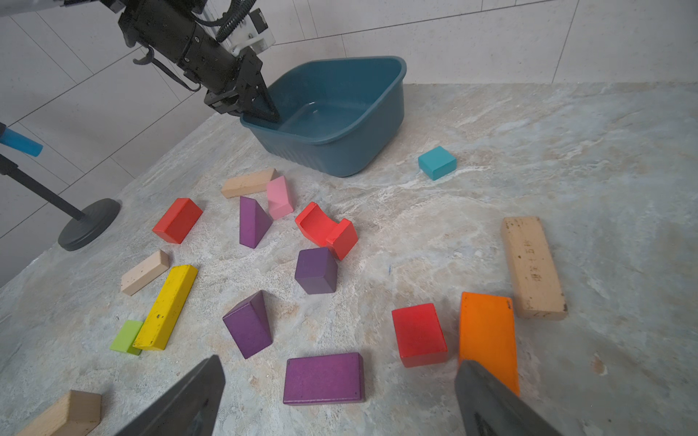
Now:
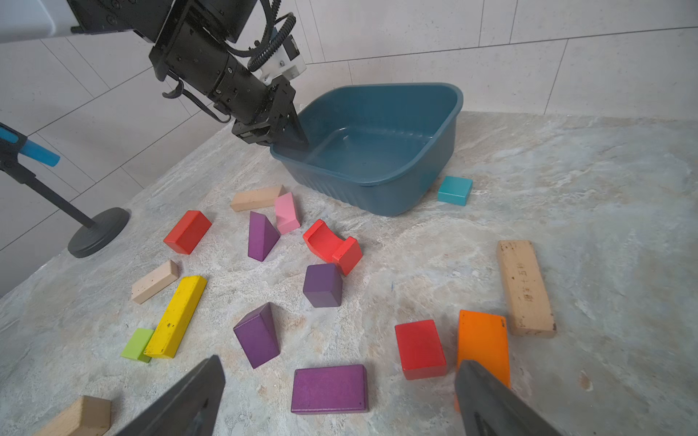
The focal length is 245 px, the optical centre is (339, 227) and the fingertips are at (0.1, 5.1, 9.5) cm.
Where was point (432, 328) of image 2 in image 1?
[432, 313]
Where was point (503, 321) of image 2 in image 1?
[509, 303]
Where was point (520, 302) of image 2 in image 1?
[527, 282]
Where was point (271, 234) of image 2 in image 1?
[263, 219]
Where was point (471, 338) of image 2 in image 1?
[474, 322]
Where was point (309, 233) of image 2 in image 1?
[302, 216]
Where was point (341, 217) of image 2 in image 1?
[336, 199]
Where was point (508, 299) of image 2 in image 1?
[514, 280]
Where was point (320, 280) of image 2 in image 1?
[312, 265]
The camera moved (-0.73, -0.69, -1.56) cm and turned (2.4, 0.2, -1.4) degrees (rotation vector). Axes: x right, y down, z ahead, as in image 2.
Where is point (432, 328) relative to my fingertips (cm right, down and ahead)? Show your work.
In image 1: (432, 313)
Lens distortion: small
Corrected for the turn = (432, 313) rotated by (-2.4, -0.2, 1.4) degrees = (430, 327)
Shift in x = 430 - 432 = -2 px, too small to triangulate
Depth: about 18.1 cm
Right of the camera: about 6.9 cm
Down from the camera: about 7.0 cm
Offset = (right, down, depth) - fingertips = (6.9, 7.0, 18.1) - (0.1, 5.1, 9.5) = (6.8, 1.9, 8.6) cm
Would the fingertips close on that exact spot? no
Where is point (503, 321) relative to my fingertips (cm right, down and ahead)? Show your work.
In image 1: (509, 303)
Lens distortion: small
Corrected for the turn = (509, 303) rotated by (-2.4, -0.2, 1.4) degrees = (508, 318)
Shift in x = 508 - 503 = 5 px, too small to triangulate
Depth: about 17.0 cm
Right of the camera: about 11.4 cm
Down from the camera: about 6.1 cm
Offset = (right, down, depth) - fingertips = (11.4, 6.1, 17.0) - (0.1, 5.1, 9.5) = (11.3, 1.0, 7.5) cm
Would the fingertips close on that exact spot? no
